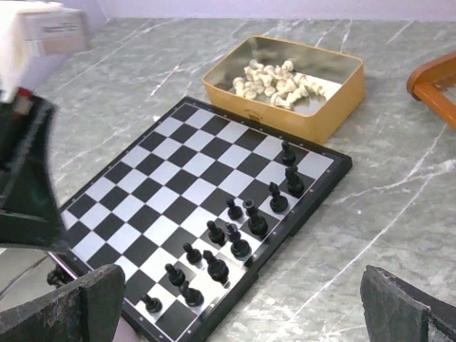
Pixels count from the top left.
to reach the chequered board at <161, 181> do the jaws go right? Return a boolean.
false
Advance the TCP 5.2 in along its approach direction: would it remain short of the chequered board at <161, 181>? Return a boolean.
true
